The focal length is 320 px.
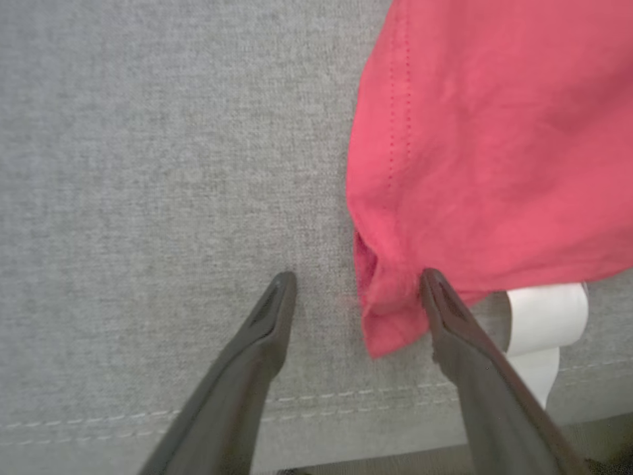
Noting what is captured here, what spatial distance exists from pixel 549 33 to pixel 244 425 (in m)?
0.143

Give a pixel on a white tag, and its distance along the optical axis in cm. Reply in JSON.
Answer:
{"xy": [545, 316], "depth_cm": 9.2}

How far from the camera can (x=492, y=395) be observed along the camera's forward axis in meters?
0.059

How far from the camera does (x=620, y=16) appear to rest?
0.313 feet

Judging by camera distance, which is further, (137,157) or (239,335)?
(137,157)

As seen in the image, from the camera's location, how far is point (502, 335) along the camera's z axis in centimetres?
10.1

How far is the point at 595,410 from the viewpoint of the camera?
102 millimetres

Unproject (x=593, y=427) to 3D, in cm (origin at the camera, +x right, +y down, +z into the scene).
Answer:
(10.5, 7.2, 10.4)

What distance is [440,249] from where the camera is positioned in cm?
9.7

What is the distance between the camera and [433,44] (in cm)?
9.5

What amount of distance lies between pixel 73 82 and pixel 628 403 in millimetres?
227

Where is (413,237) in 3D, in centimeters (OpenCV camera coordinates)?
(3.0, 0.0, 9.7)

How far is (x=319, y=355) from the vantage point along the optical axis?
10.2 centimetres

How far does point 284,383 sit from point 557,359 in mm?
94

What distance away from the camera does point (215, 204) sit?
10.5cm

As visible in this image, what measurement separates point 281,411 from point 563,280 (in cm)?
10.1

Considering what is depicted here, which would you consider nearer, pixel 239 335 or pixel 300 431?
pixel 239 335
